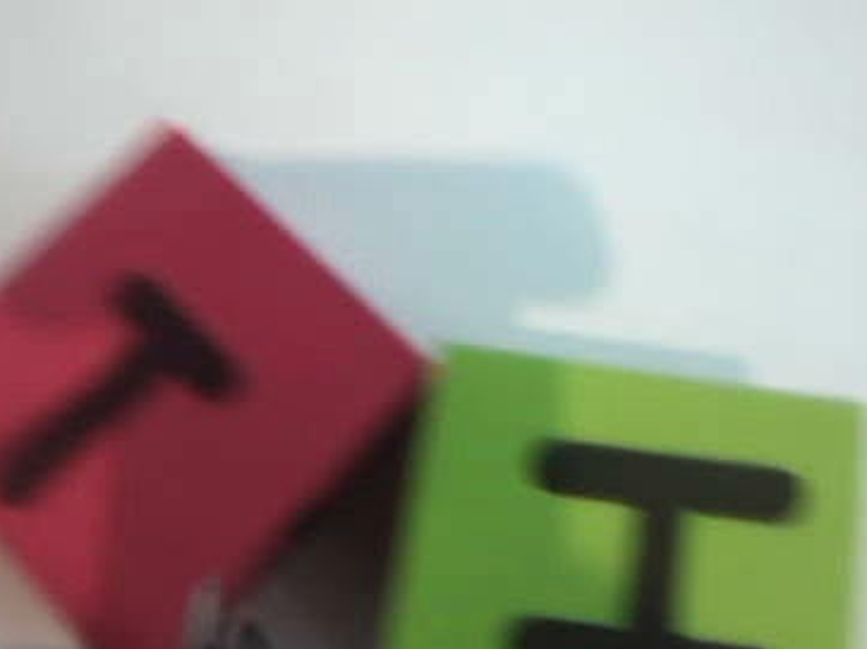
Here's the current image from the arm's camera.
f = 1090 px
Could a parallel gripper set to 2.4 centimeters close around the red block at [168, 379]?
1. Yes 2. No
2
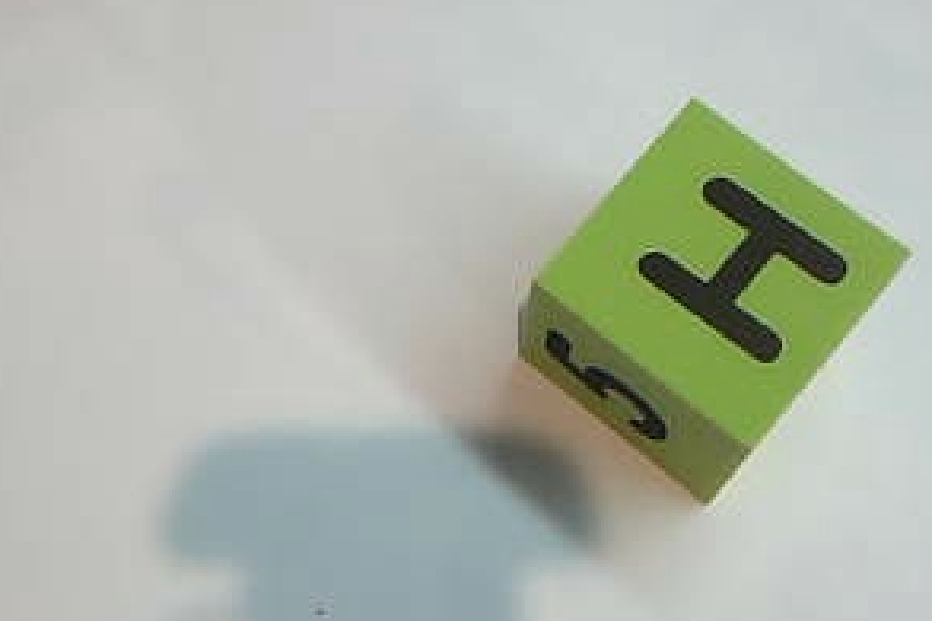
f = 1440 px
Could a parallel gripper set to 3.8 centimeters close around the green block at [714, 275]?
1. Yes 2. No
2
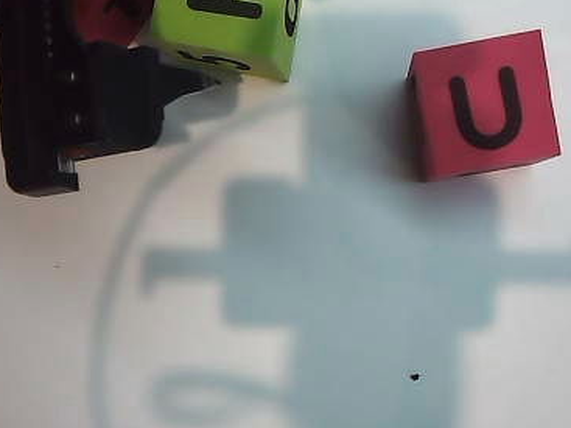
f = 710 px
Could a parallel gripper set to 4 centimeters close around the pinkish-red block at [479, 97]?
1. Yes 2. No
2
